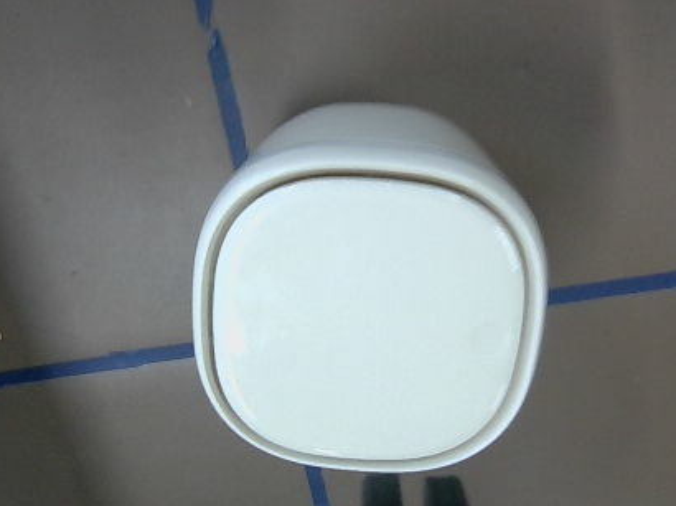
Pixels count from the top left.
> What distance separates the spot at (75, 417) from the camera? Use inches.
18.2 inches from the camera.
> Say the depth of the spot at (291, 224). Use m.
Roughly 0.267 meters from the viewpoint.
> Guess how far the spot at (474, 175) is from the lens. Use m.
Estimated at 0.263 meters.
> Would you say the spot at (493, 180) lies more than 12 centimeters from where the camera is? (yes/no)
Yes.
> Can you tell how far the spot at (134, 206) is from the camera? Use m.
I'd say 0.412 meters.
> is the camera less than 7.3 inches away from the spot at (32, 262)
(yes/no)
No.
